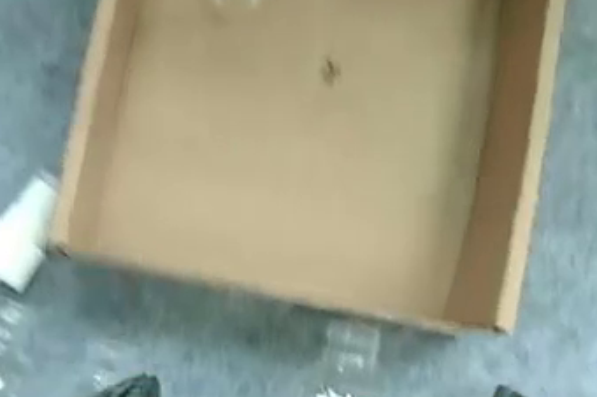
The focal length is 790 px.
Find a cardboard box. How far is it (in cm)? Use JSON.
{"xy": [330, 150], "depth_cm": 30.4}
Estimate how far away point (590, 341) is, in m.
0.297
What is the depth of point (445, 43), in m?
0.310
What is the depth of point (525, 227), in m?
0.259
